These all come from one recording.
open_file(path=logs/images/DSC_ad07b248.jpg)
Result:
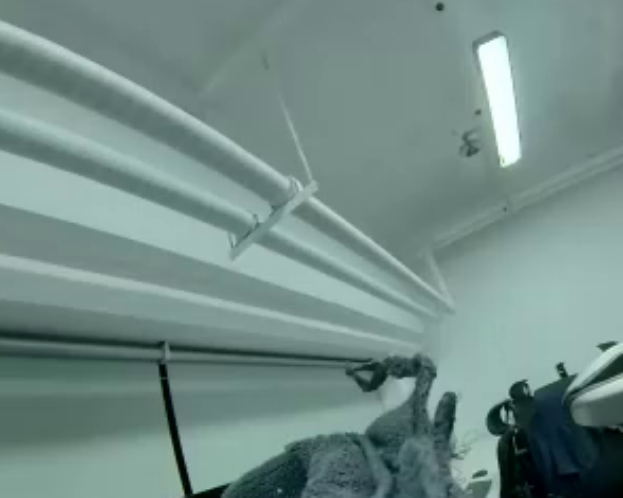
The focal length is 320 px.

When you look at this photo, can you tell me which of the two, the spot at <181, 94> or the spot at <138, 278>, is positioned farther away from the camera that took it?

The more distant is the spot at <181, 94>.

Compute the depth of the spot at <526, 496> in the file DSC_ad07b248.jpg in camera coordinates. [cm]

Roughly 95 centimetres from the viewpoint.

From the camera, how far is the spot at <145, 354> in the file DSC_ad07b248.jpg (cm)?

About 111 centimetres from the camera.

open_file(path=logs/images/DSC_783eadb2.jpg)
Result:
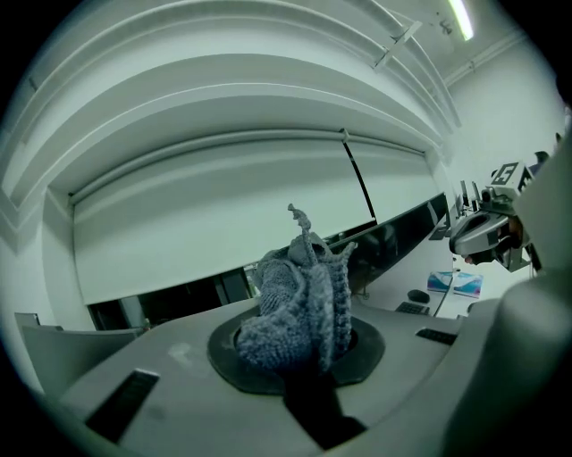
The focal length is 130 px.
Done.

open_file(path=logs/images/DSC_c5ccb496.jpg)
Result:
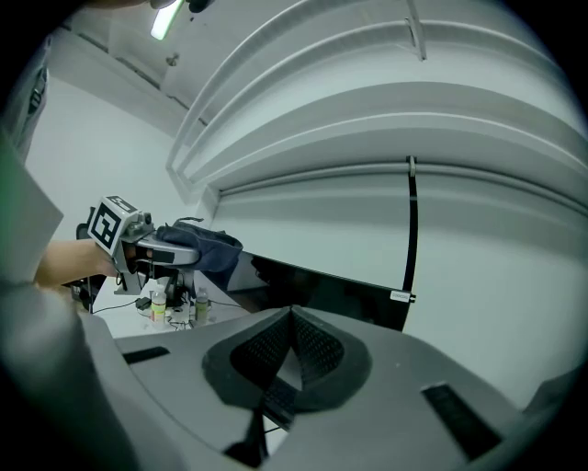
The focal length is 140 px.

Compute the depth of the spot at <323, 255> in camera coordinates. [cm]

64 centimetres from the camera.

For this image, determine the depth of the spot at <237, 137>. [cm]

Estimated at 91 centimetres.

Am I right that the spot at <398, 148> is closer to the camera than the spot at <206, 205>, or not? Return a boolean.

true

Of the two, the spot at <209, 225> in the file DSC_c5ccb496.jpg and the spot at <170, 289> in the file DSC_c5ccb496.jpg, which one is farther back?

The spot at <209, 225> in the file DSC_c5ccb496.jpg is the more distant one.

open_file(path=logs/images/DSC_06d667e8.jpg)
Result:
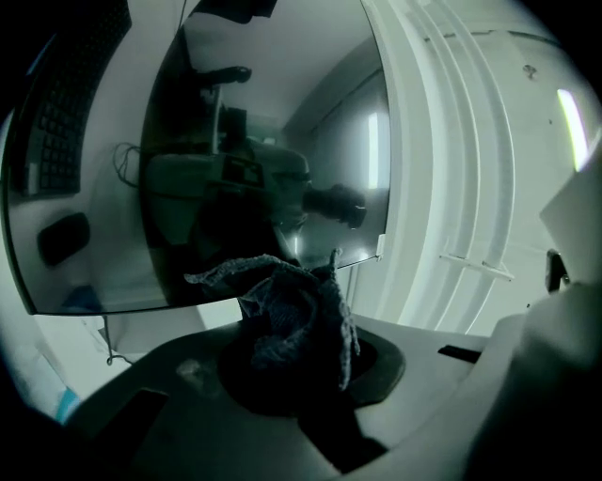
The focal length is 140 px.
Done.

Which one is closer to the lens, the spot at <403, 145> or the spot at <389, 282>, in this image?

Should be the spot at <403, 145>.

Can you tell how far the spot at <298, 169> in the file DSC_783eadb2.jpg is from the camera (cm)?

Roughly 62 centimetres.

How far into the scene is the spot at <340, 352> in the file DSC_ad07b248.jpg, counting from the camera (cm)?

That's 199 centimetres.

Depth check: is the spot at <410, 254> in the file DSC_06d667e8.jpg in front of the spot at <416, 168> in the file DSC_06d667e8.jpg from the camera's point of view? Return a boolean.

false

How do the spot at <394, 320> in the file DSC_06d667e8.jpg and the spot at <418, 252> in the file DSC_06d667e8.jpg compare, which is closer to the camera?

The spot at <418, 252> in the file DSC_06d667e8.jpg is nearer the lens.

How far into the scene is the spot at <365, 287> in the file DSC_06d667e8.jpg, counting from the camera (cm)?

About 80 centimetres.

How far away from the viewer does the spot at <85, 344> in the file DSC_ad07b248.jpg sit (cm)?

95 centimetres.

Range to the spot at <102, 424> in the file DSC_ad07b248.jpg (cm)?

It's roughly 86 centimetres from the lens.

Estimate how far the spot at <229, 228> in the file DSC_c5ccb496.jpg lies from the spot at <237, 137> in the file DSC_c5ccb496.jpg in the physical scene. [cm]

Around 77 centimetres.

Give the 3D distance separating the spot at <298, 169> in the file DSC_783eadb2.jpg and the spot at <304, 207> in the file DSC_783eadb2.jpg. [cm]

About 19 centimetres, straight-line.

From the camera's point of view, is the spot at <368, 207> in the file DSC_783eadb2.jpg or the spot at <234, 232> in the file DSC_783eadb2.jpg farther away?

The spot at <368, 207> in the file DSC_783eadb2.jpg is the more distant one.

